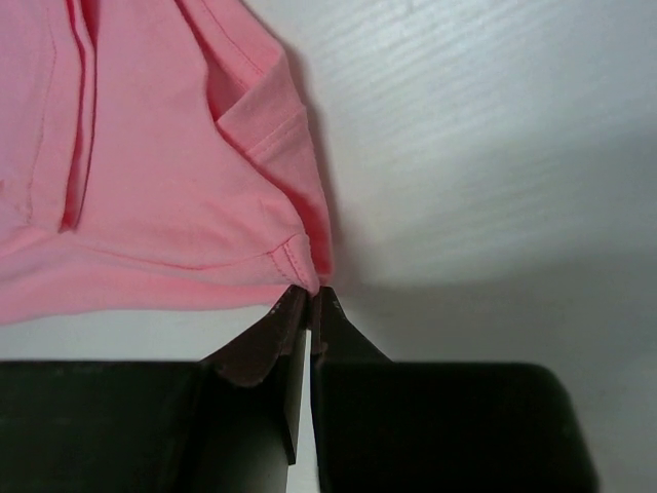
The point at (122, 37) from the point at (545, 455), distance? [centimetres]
20.6 cm
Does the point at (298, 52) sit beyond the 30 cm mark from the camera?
no
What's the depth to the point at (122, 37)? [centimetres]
17.0 cm
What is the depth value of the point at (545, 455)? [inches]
1.2 in
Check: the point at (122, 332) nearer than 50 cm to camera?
yes
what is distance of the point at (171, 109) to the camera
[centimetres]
17.0 cm
